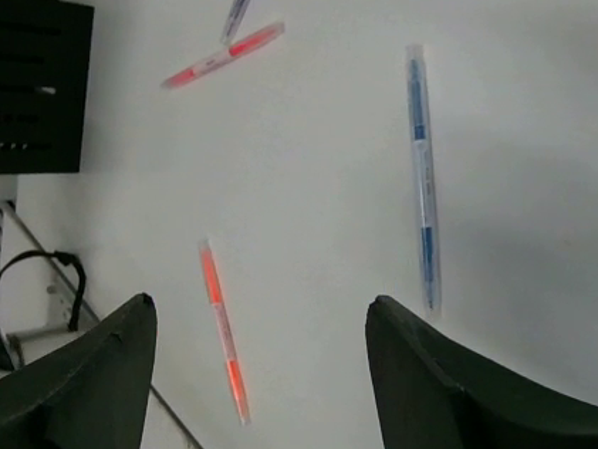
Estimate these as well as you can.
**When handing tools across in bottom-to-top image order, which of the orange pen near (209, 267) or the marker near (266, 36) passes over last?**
the marker

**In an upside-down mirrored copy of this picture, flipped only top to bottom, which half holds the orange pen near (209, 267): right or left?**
left

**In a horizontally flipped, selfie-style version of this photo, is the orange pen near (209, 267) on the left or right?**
right

